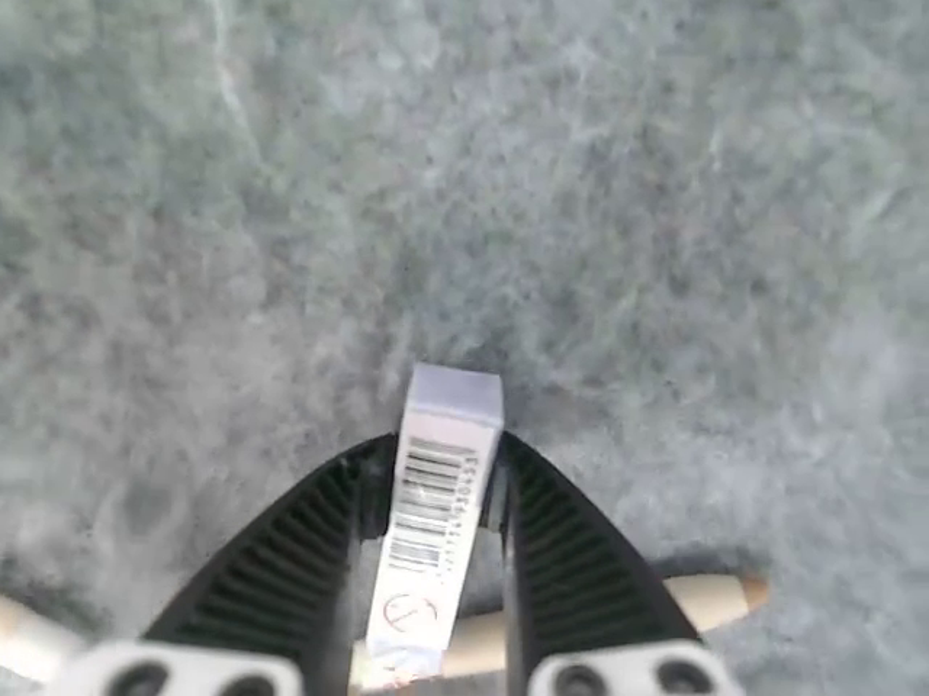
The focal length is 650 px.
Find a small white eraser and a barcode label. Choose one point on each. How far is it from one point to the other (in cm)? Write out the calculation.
Small white eraser: pixel (453, 413), depth ≈ 10.9 cm
Barcode label: pixel (437, 471), depth ≈ 11.5 cm
Offset across the image ≈ 1.1 cm
Depth offset = 11.5 - 10.9 = 0.6 cm
Total distance = √(offset across the image² + depth offset²) = √(1.1² + 0.6²) = 1.3 cm
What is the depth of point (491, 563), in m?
0.136
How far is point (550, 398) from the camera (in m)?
0.124
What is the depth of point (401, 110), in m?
0.108
